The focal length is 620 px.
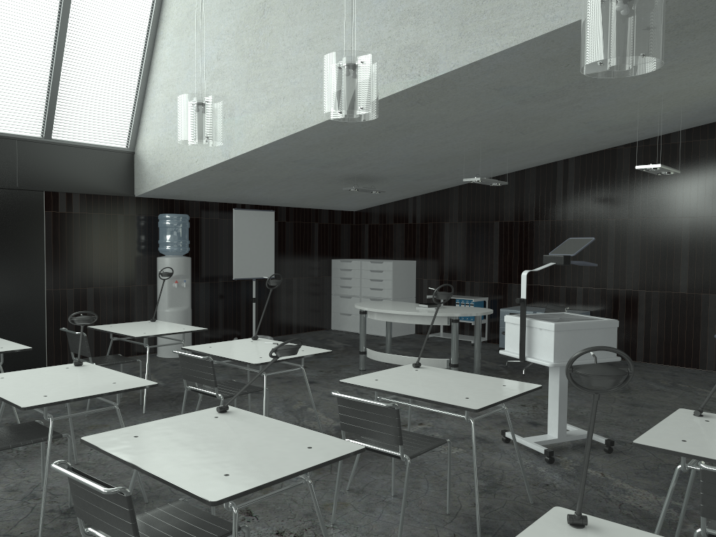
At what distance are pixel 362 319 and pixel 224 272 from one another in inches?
105

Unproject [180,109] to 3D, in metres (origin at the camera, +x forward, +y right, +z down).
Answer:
(4.98, -1.42, -1.28)

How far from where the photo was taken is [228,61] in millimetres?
6372

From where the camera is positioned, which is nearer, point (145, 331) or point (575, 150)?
point (145, 331)

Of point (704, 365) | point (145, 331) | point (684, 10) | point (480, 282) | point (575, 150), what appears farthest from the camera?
point (480, 282)

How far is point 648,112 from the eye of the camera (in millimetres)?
6312

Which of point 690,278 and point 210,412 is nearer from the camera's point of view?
point 210,412

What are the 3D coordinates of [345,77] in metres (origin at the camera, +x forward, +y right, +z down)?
(3.83, -0.08, -1.18)

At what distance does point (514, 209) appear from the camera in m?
8.63

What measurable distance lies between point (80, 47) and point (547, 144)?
5357 millimetres

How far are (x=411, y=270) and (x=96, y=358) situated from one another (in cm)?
536

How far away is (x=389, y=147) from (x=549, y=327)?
126 inches

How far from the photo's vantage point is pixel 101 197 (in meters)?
7.34

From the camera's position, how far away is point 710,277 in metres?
7.04

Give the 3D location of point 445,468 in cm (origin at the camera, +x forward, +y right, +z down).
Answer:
(397, 56, 128)

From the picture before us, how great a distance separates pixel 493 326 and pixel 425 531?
237 inches

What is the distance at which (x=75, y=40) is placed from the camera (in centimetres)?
671

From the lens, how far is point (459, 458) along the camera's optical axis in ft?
13.7

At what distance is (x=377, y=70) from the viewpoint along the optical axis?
3.96 meters

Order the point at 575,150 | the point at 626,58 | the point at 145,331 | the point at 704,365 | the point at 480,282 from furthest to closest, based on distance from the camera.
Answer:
the point at 480,282, the point at 575,150, the point at 704,365, the point at 145,331, the point at 626,58

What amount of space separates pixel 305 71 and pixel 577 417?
3.82 metres

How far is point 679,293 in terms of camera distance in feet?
23.8

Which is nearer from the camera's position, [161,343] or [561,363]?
[561,363]
